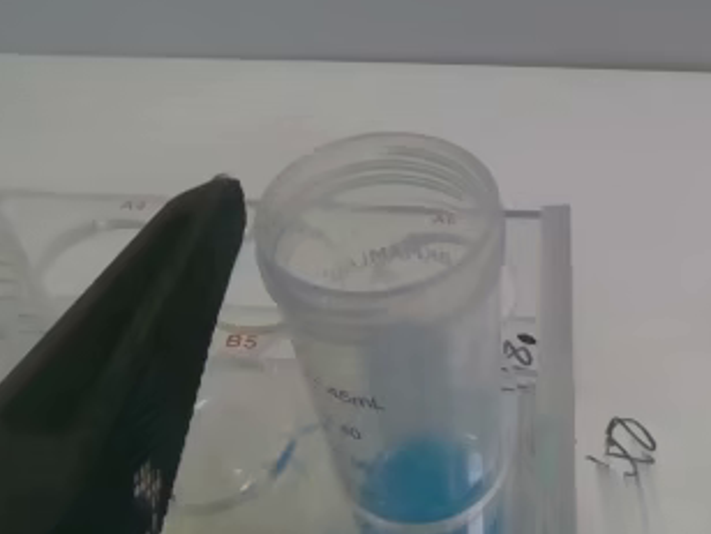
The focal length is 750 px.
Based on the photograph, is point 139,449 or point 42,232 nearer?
point 139,449

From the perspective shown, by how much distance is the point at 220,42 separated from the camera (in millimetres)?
360

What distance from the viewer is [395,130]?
1.005ft

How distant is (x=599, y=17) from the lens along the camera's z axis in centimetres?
31.1

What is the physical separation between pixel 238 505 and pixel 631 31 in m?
0.250

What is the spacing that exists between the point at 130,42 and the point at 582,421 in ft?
0.924

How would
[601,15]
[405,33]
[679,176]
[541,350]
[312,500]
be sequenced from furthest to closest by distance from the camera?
[405,33] → [601,15] → [679,176] → [541,350] → [312,500]

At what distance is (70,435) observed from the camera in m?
0.080

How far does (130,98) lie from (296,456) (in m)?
0.205

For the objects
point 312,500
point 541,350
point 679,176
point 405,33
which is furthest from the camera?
point 405,33

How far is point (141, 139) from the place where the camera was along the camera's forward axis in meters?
0.319

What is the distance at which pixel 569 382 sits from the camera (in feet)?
0.695

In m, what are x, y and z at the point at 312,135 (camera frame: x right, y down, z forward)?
(-0.016, -0.054, 0.310)

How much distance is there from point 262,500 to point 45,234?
14.4 centimetres

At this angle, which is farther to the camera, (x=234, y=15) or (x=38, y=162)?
(x=234, y=15)

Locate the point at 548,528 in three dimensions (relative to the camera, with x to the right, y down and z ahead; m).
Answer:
(0.048, 0.064, 0.181)

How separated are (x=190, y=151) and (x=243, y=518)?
0.550 ft

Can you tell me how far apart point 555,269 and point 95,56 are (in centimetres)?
25.6

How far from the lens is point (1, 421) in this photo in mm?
82

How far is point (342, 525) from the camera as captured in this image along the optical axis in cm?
18.2

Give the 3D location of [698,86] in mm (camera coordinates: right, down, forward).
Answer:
(149, -78, 307)

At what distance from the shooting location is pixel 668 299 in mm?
229
